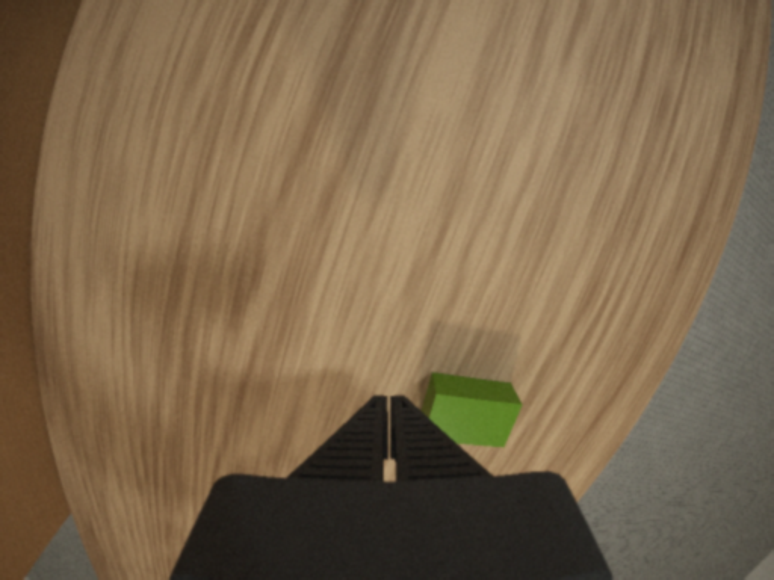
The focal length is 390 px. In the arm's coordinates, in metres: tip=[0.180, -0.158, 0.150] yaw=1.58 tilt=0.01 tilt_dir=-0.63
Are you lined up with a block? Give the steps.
Block: at (472, 408)
Where the gripper would land: (388, 349)
Offset right in the picture ≈ 0.048 m
Offset up in the picture ≈ -0.027 m
Picture right, in the arm's axes = (cos(yaw), sin(yaw)) = (cos(1.58), sin(1.58)) = (-0.009, 1.000)
Picture up, in the arm's axes = (-sin(yaw), cos(yaw)) = (-1.000, -0.009)
Move = offset right * picture right + offset up * picture up = 0.048 * (-0.009, 1.000) + (-0.027) * (-1.000, -0.009) = (0.027, 0.048) m
Target = tip + move = (0.180, -0.158) + (0.027, 0.048) = (0.207, -0.110) m
Distance to move = sqrt(0.027^2 + 0.048^2) = 0.055 m
Lined up (within 0.02 m)? 0.055 >= 0.02, so no
